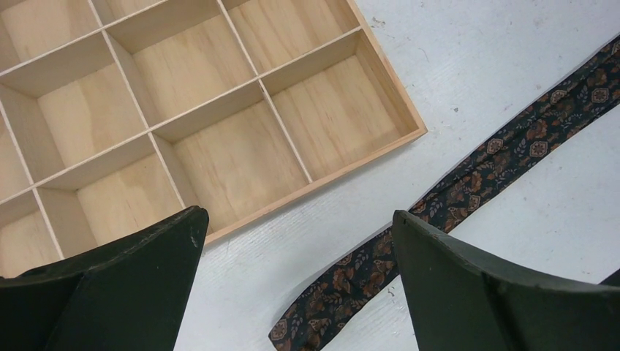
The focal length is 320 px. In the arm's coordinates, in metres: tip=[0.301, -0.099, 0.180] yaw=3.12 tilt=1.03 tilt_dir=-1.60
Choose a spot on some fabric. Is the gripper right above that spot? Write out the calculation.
Fabric: at (582, 98)
Going straight down, the gripper lands at: (303, 221)
Error right in the picture ~ 0.292 m
Error up in the picture ~ 0.128 m
Picture right, in the arm's axes = (cos(yaw), sin(yaw)) = (cos(3.12), sin(3.12)) = (-1.000, 0.022)
Picture up, in the arm's axes = (-sin(yaw), cos(yaw)) = (-0.022, -1.000)
Move = error right * picture right + error up * picture up = 0.292 * (-1.000, 0.022) + 0.128 * (-0.022, -1.000) = (-0.295, -0.122) m
Goal = tip + move = (0.301, -0.099) + (-0.295, -0.122) = (0.006, -0.221) m
Distance to move = sqrt((-0.295)**2 + (-0.122)**2) = 0.319 m
Lined up (within 0.02 m)? 0.319 >= 0.02, so no
